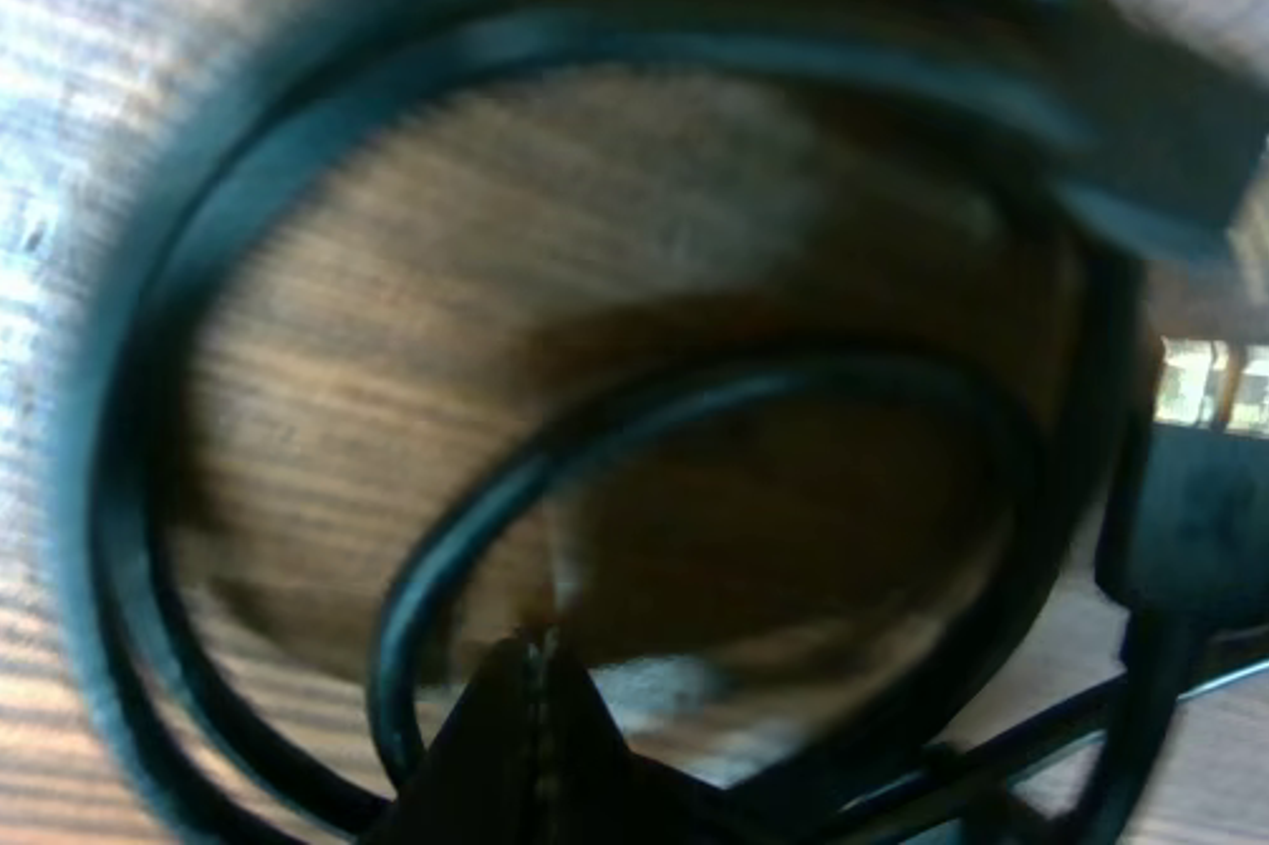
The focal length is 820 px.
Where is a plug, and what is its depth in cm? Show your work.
Pixel: (1224, 465)
Edges: (1180, 617), (1259, 348)
Apparent span = √((1259 - 1180)² + (617 - 348)²) = 280 px
Actual span ≈ 3.3 cm
Distance = focal length · actual span / apparent span = 820 · 3.3 / 280 = 9.7 cm
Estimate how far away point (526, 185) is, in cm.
6.8
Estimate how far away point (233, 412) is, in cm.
7.6
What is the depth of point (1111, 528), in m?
0.097
